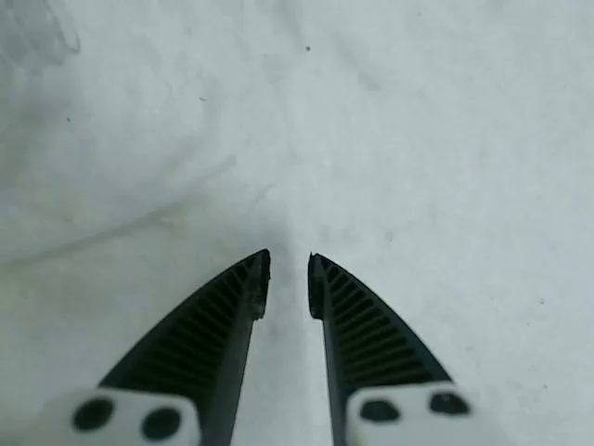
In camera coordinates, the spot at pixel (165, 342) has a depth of 9.5 cm.
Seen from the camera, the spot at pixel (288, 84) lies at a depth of 15.7 cm.
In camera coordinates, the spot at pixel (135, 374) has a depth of 8.6 cm.
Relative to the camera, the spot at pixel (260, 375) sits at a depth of 17.5 cm.
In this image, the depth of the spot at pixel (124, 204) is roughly 15.7 cm.
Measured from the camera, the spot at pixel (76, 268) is 15.7 cm away.
